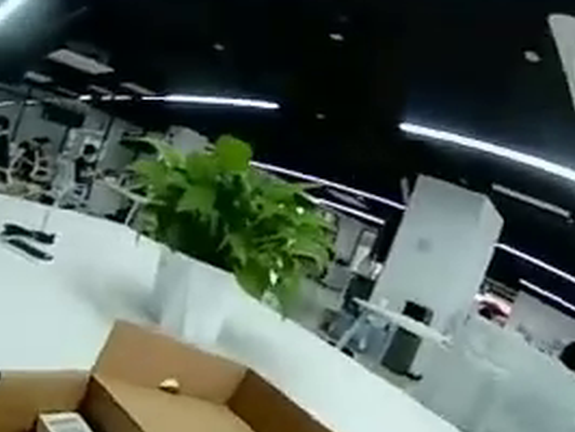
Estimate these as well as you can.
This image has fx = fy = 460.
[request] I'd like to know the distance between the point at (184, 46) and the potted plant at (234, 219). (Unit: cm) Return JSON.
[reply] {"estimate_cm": 429.1}
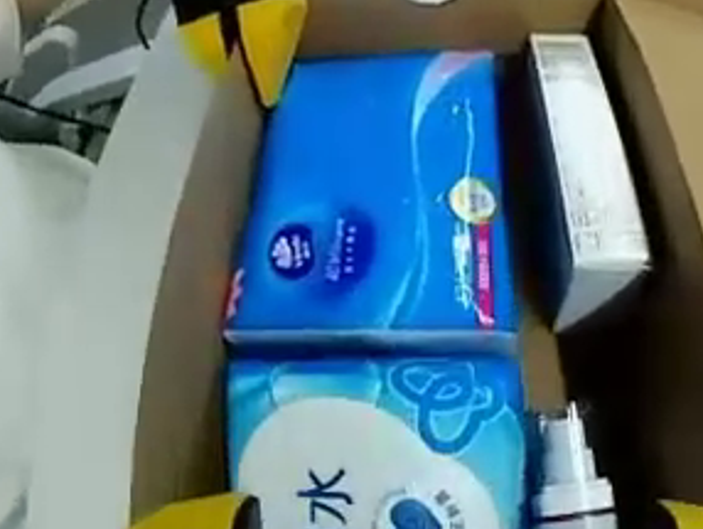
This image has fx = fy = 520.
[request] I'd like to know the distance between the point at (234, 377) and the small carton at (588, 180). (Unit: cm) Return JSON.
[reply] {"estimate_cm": 13.5}
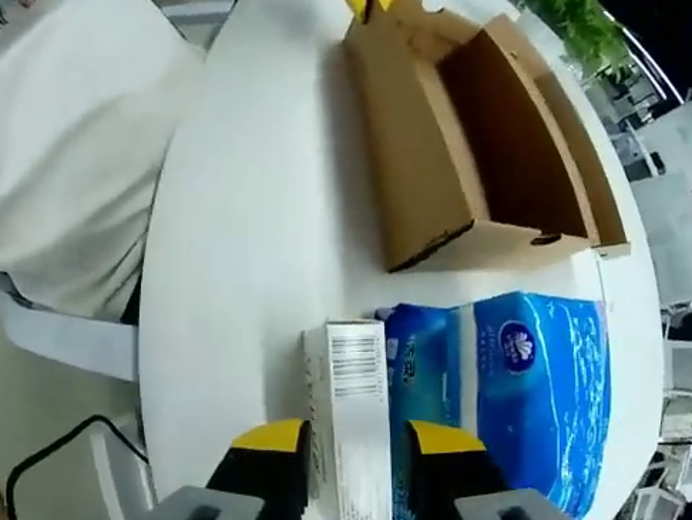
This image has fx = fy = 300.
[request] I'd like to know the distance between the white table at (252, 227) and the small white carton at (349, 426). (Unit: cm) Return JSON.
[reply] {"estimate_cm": 13.6}
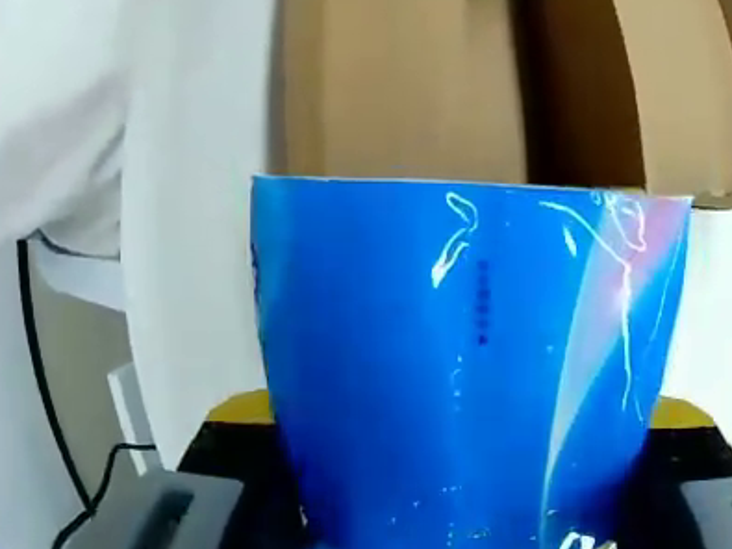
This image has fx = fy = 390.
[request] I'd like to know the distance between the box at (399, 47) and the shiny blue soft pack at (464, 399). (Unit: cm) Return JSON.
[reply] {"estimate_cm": 22.3}
